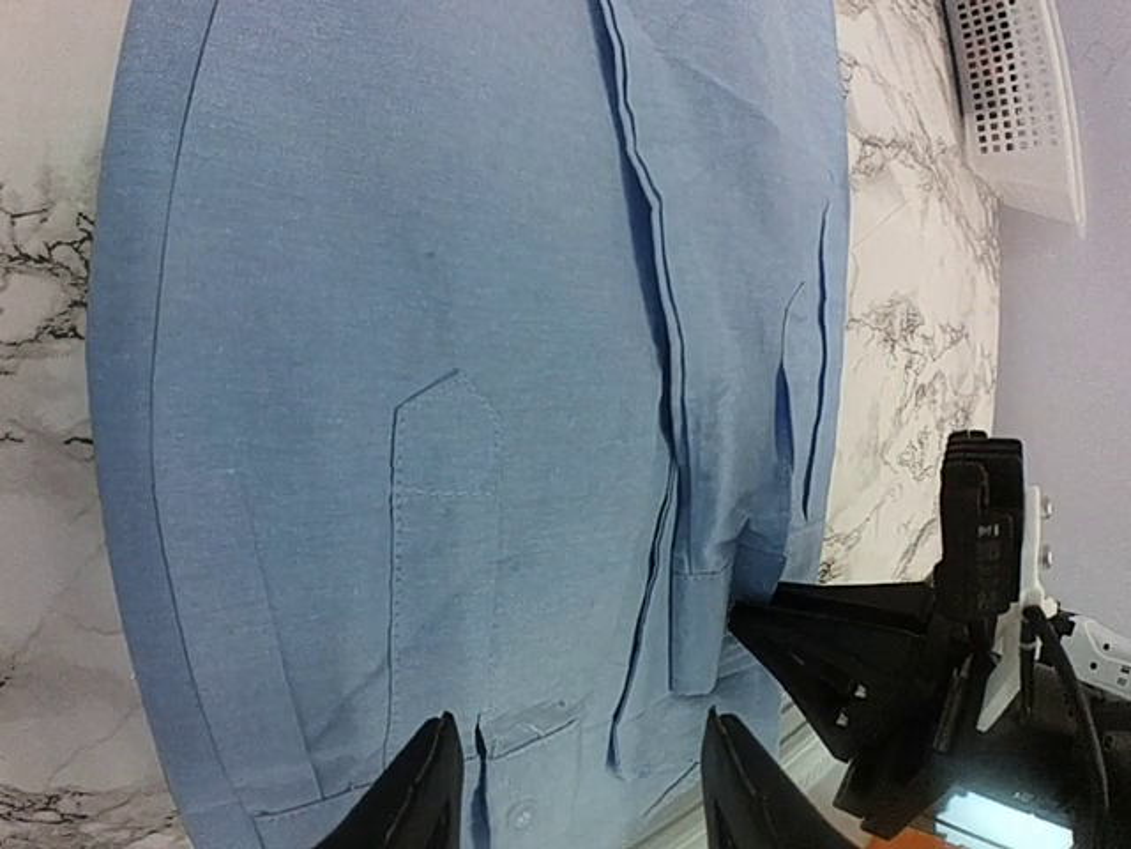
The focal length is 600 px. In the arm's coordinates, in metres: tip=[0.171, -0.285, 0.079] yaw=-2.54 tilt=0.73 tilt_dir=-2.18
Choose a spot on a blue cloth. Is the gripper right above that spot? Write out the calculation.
Blue cloth: pixel (469, 292)
Spot straight below the gripper: (416, 613)
Gap right in the image ≈ 0.022 m
Gap up in the image ≈ 0.077 m
Image right, in the arm's axes = (cos(yaw), sin(yaw)) = (cos(-2.54), sin(-2.54)) = (-0.824, -0.566)
Image up, in the arm's axes = (-sin(yaw), cos(yaw)) = (0.566, -0.824)
Move = gap right × image right + gap up × image up = 0.022 × (-0.824, -0.566) + 0.077 × (0.566, -0.824) = (0.025, -0.076) m
Target = tip + move = (0.171, -0.285) + (0.025, -0.076) = (0.196, -0.361) m
Length of the move = √(0.025² + (-0.076)²) = 0.080 m
Lined up (within 0.02 m)? 0.080 ≥ 0.02, so no
